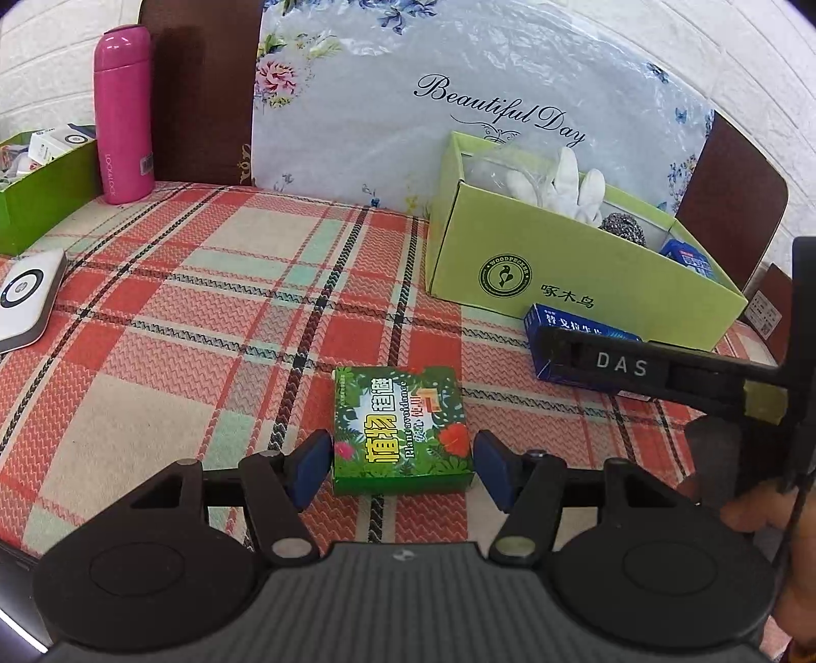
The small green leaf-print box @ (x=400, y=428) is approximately 57 millimetres in width.
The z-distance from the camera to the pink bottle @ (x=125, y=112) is 241 millimetres.
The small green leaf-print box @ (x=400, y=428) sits 155 millimetres from the camera.
